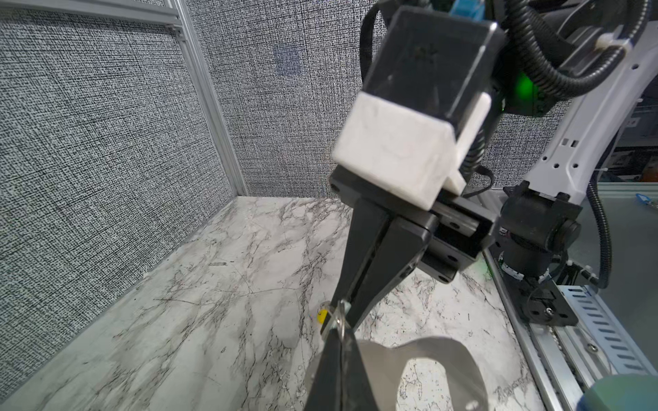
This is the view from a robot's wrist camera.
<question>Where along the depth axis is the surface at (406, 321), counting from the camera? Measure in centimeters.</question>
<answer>36 centimeters from the camera.</answer>
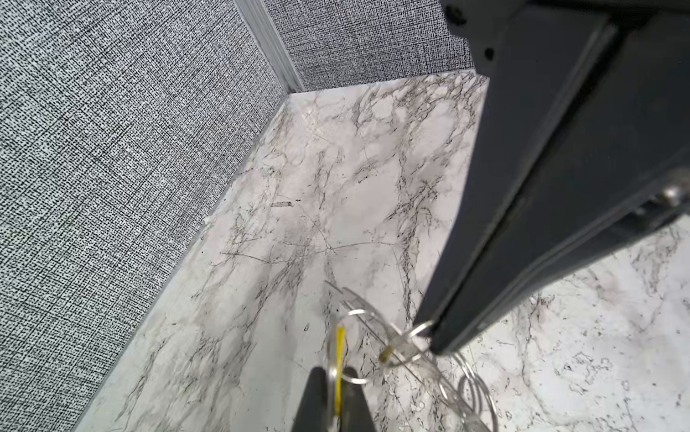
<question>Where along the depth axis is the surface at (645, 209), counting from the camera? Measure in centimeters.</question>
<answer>9 centimeters from the camera.</answer>
